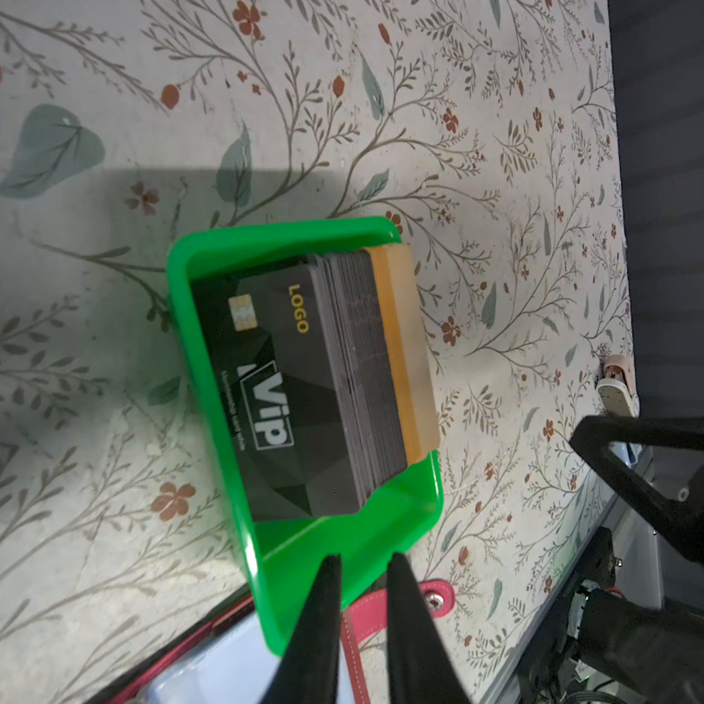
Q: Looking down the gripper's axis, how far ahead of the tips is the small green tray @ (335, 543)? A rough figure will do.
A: 58 mm along the approach axis.
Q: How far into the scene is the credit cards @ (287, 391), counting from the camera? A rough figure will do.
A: The credit cards @ (287, 391) sit about 139 mm away.
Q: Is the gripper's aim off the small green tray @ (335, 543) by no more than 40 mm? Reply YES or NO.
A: NO.
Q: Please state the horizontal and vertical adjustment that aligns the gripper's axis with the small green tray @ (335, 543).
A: To center the small green tray @ (335, 543) on the tool axis, the gripper moves 10 mm left and 58 mm down.
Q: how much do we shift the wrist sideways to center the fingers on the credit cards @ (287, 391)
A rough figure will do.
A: 25 mm left, roughly.
